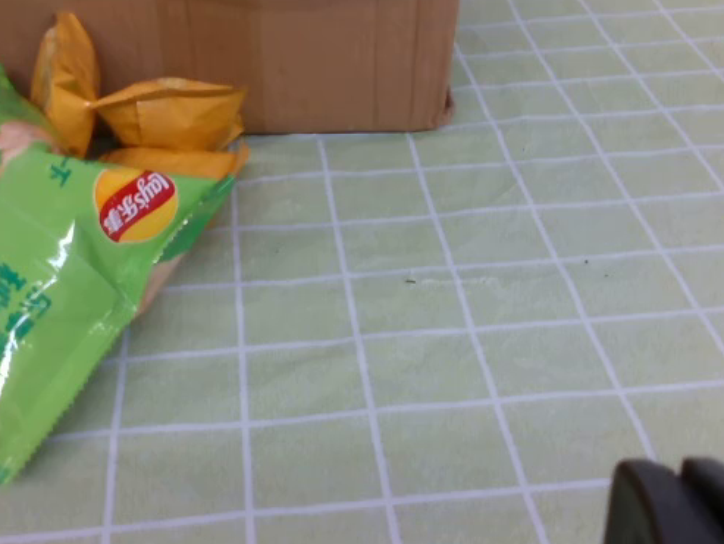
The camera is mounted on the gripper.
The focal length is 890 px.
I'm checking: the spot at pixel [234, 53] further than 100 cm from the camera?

No

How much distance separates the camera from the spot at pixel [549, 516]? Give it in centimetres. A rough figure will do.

31

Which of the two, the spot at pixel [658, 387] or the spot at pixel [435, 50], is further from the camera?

spot at pixel [435, 50]

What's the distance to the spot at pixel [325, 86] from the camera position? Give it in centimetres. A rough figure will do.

47

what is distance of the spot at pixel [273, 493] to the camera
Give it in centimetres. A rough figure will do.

31

